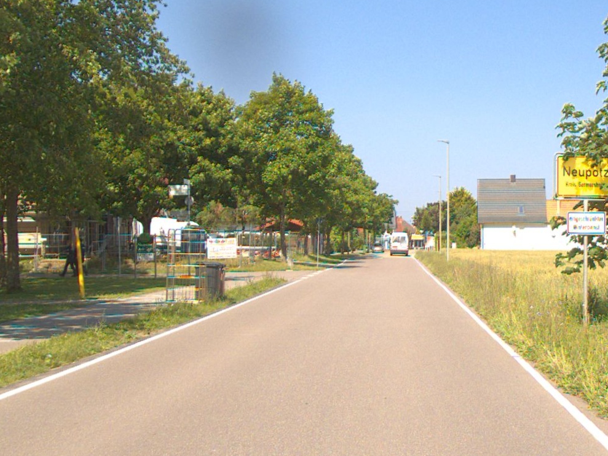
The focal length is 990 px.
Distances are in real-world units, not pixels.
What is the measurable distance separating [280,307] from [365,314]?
3.05 m

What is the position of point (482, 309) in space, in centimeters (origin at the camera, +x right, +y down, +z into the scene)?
(401, 175, 2204)

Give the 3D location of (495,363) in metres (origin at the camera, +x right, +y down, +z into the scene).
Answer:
(2.47, 1.68, 12.67)

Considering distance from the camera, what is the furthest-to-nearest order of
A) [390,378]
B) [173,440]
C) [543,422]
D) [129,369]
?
[129,369]
[390,378]
[543,422]
[173,440]

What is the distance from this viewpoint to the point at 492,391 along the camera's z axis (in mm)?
10312

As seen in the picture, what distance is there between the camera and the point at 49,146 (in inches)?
1305

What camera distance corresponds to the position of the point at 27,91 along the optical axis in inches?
1150

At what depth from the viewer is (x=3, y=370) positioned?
11948 millimetres

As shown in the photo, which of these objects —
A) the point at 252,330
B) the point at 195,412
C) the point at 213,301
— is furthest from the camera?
the point at 213,301

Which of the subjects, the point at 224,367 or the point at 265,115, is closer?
the point at 224,367

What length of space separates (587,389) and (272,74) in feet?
168

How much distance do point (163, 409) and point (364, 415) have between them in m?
1.91

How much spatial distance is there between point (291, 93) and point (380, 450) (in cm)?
5272

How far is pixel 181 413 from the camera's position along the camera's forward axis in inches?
357

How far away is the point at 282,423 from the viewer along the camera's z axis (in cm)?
871

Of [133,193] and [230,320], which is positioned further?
[133,193]

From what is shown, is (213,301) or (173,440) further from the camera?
(213,301)

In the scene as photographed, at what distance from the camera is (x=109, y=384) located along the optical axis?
11.1 metres

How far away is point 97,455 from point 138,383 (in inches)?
146

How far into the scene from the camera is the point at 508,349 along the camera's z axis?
14.3m

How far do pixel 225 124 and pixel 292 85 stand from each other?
606 cm

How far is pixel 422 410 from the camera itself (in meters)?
9.16

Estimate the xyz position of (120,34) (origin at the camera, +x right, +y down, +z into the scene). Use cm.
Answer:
(-653, -665, 3688)
